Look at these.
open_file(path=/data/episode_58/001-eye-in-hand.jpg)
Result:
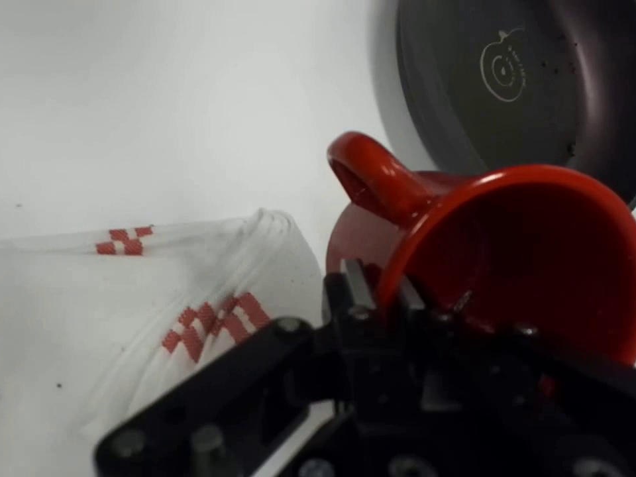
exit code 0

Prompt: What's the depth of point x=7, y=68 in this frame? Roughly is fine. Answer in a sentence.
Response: From the lens, point x=7, y=68 is about 25 centimetres away.

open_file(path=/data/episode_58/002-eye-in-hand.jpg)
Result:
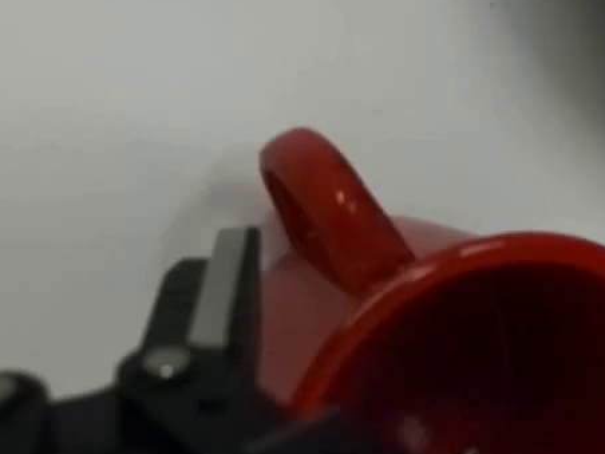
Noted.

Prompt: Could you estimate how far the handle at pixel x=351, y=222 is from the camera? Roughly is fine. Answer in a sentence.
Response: Relative to the camera, the handle at pixel x=351, y=222 sits at a depth of 17 centimetres.

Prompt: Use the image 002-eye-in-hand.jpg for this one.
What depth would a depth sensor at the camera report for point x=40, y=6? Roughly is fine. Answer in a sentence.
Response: From where the picture was taken, point x=40, y=6 is about 22 centimetres away.

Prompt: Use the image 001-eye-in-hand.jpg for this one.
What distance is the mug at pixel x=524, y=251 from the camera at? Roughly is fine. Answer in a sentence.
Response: The distance between the lens and the mug at pixel x=524, y=251 is 21 centimetres.

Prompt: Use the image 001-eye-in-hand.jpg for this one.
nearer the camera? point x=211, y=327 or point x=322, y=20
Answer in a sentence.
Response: In the comparison between point x=211, y=327 and point x=322, y=20, the closer to the camera is point x=211, y=327.

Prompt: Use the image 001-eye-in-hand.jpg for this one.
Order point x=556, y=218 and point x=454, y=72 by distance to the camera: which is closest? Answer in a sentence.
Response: Weighing point x=556, y=218 against point x=454, y=72 for camera distance, the nearer is point x=556, y=218.

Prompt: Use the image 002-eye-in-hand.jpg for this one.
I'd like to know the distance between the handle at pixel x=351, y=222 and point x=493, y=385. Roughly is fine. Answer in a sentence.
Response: The distance from the handle at pixel x=351, y=222 to point x=493, y=385 is 10 centimetres.

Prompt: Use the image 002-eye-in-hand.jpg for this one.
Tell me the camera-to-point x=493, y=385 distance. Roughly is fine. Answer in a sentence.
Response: Looking through the camera, point x=493, y=385 is about 25 centimetres away.

